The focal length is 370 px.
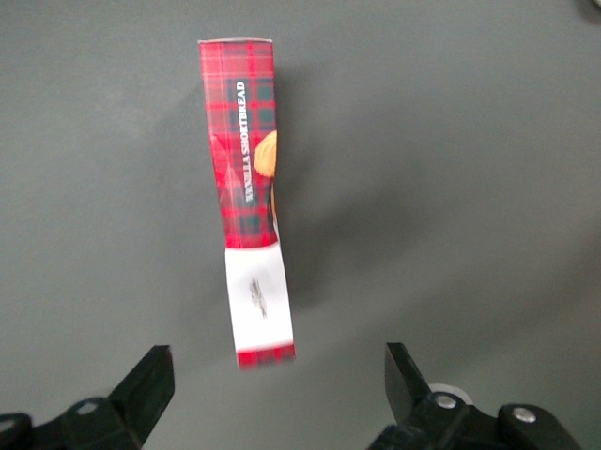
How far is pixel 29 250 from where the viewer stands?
304 millimetres

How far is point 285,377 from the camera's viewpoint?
379mm

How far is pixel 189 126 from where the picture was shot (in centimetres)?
29.8

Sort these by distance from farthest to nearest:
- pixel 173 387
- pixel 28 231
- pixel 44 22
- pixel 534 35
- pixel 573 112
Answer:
pixel 573 112, pixel 534 35, pixel 28 231, pixel 44 22, pixel 173 387

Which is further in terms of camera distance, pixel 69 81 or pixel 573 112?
pixel 573 112

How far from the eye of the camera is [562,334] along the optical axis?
424mm

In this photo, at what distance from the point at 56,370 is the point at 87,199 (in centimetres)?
16.9

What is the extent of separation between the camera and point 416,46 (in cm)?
31.0

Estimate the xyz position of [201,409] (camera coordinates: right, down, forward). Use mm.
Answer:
(-105, 185, 373)

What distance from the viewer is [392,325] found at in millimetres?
383

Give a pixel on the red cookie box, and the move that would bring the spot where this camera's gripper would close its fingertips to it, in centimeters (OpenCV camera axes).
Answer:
[249,199], offset (-2.1, -7.2, 6.5)

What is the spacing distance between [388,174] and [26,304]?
1.119ft

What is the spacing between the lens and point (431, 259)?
370mm

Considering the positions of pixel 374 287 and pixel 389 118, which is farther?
pixel 374 287

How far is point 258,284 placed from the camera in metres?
0.241

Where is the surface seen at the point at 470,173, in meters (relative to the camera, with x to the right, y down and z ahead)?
(0.162, -0.054, 0.351)

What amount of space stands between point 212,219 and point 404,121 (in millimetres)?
193

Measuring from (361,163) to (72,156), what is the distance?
0.241 m
